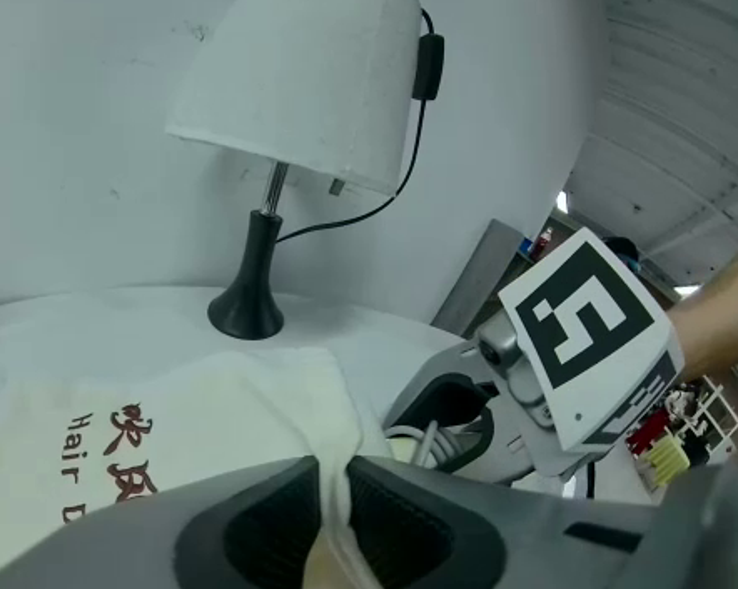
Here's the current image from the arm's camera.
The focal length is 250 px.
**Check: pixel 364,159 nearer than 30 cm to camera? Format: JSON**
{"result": true}

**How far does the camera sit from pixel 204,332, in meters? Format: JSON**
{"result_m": 0.248}

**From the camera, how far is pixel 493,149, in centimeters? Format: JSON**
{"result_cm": 66.2}

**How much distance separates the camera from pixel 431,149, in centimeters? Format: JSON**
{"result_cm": 50.8}

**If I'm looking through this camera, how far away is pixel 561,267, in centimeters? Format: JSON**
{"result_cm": 11.6}

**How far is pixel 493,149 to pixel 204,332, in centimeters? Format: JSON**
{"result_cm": 82.1}

